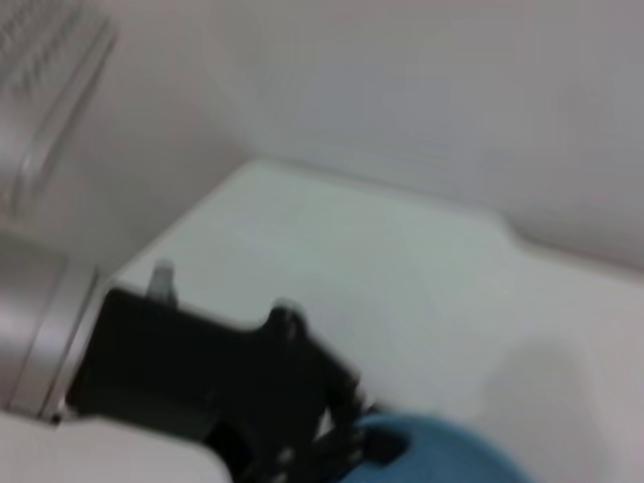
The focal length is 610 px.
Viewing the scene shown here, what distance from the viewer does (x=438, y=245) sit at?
0.485 metres

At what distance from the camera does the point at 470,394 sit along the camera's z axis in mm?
378

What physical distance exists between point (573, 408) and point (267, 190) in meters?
0.394

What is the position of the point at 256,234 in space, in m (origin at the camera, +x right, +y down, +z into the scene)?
(-0.071, -0.008, 0.595)

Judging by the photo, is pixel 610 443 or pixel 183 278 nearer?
pixel 610 443

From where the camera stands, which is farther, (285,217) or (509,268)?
(285,217)

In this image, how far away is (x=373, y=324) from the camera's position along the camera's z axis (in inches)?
17.75

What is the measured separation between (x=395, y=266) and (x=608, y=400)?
0.191m

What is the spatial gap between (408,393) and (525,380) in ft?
0.244

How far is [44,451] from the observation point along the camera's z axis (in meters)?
0.497

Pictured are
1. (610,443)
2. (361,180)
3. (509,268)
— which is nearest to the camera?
(610,443)

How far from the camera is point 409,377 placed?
1.330ft

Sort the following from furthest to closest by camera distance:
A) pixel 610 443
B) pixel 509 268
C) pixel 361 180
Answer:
pixel 361 180 → pixel 509 268 → pixel 610 443

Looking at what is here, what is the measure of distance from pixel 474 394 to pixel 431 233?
6.18 inches

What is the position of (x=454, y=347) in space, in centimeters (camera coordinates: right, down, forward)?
(8.4, 7.0, 40.7)

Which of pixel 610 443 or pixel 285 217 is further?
pixel 285 217

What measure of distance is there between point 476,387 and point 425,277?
4.24 inches

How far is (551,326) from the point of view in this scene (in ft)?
1.272

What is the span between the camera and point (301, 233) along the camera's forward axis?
56.7 cm

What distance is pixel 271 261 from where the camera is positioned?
55.6cm

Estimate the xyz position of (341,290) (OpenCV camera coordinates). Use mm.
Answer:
(10, 38, 491)

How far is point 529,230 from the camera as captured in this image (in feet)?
1.572

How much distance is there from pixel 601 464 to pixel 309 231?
0.319m
